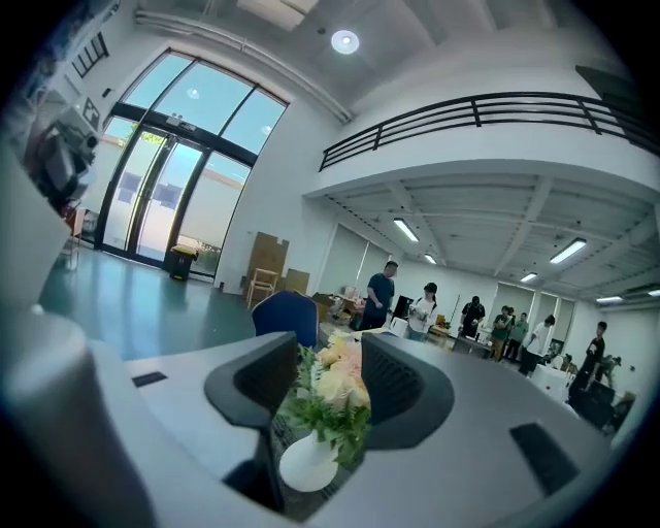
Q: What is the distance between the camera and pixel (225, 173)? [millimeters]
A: 2531 millimeters
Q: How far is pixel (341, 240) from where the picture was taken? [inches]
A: 178.4 inches
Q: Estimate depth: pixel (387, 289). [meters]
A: 2.583 meters
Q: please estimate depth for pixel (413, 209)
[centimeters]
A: 264.7 centimeters
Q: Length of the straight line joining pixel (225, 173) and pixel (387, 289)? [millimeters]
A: 3809 millimeters
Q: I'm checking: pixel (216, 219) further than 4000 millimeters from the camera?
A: no
